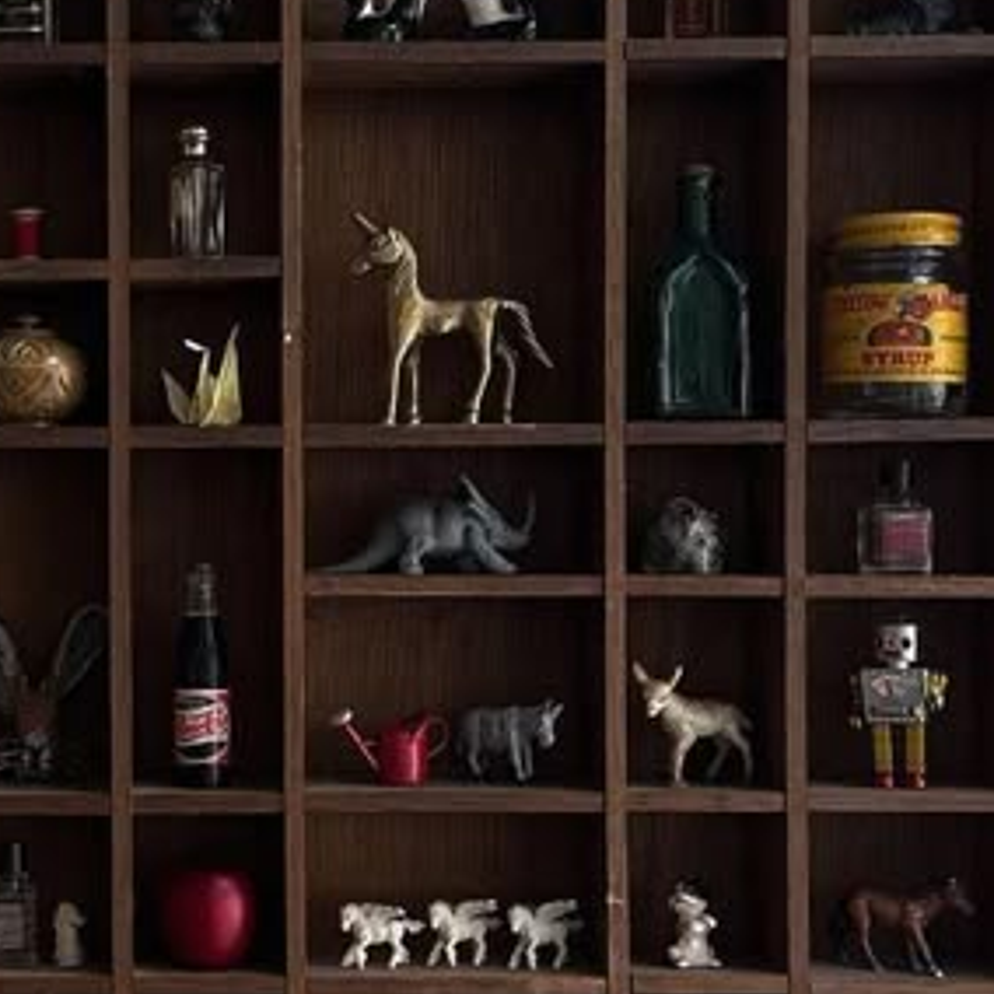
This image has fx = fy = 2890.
From the look of it, the spot at pixel (246, 204) is 84.1 centimetres from the camera.
The range from the camera to the green glass bottle at (698, 316) is 80.7 centimetres.
The camera sees the spot at pixel (239, 334) at a depth of 82.8 centimetres.
